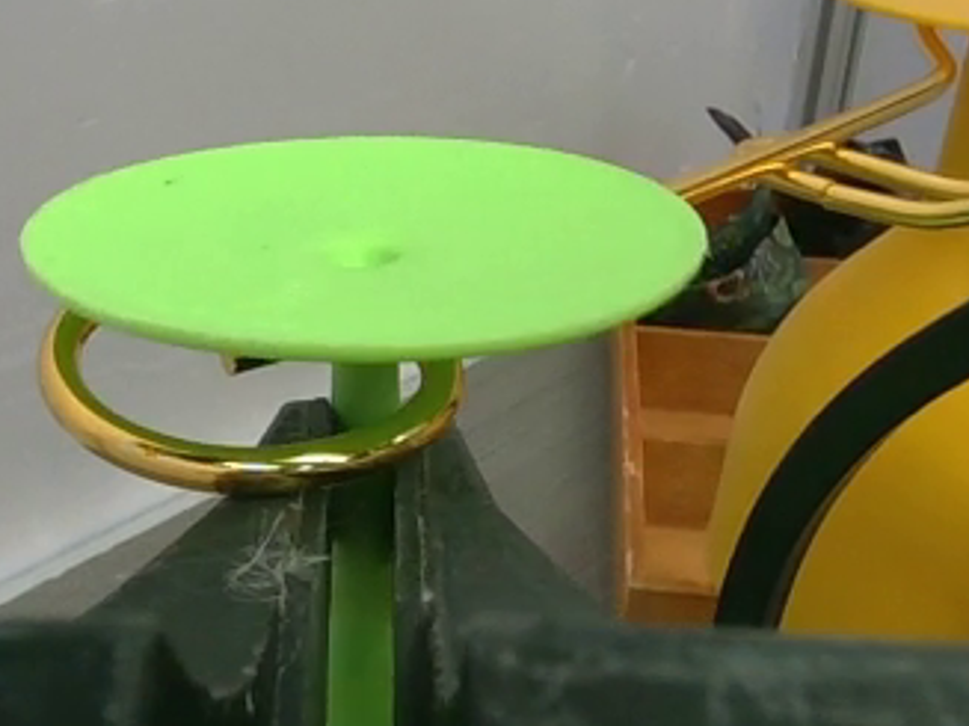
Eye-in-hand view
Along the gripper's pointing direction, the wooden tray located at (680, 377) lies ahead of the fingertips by 24 centimetres.
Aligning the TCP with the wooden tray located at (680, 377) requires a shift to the right.
